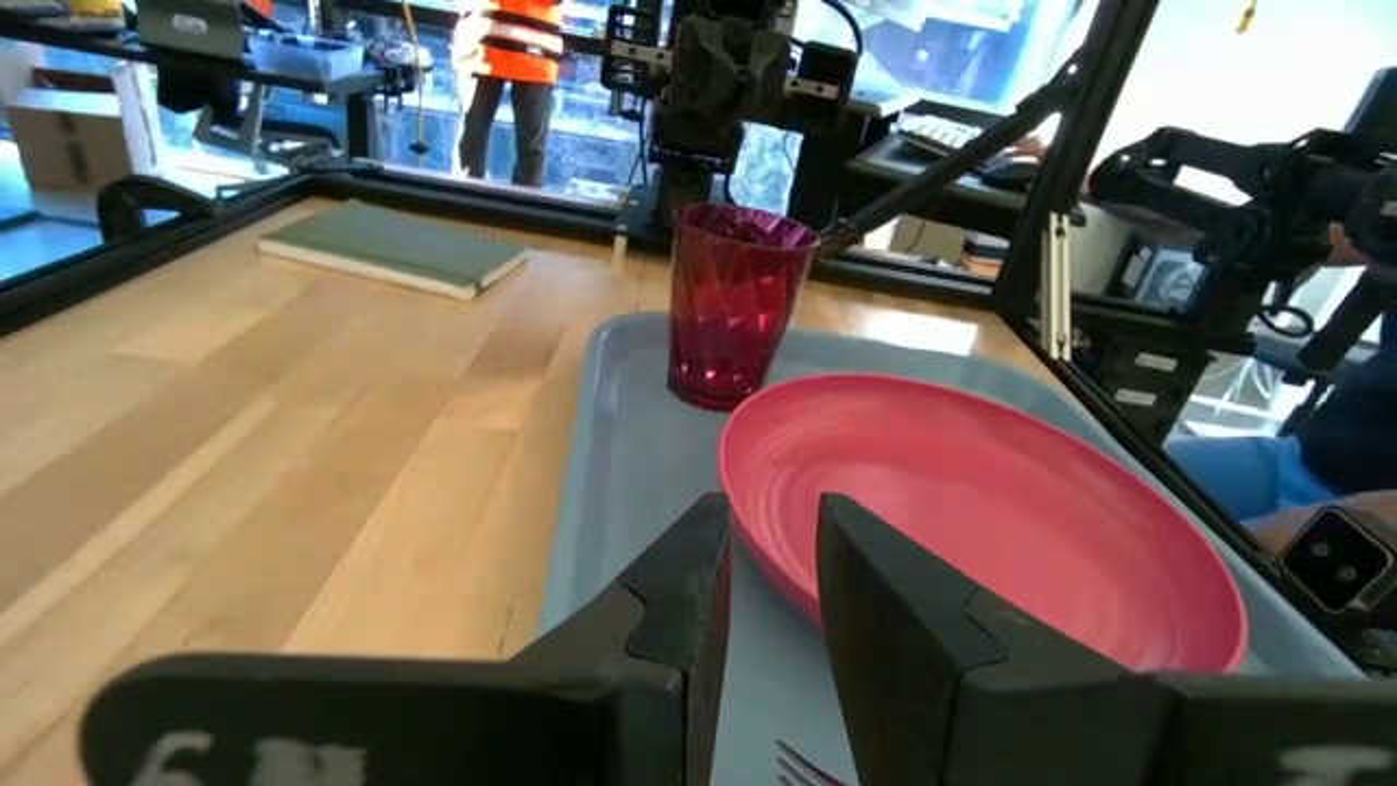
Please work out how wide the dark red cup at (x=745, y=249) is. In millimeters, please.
75 mm

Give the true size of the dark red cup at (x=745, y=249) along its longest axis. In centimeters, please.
13.4 cm

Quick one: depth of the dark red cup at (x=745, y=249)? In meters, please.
0.402 m

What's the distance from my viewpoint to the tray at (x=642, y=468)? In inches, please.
16.0 in

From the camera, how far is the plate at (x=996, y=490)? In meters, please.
0.436 m

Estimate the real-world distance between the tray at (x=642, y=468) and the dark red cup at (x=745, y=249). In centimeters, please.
13.7 cm

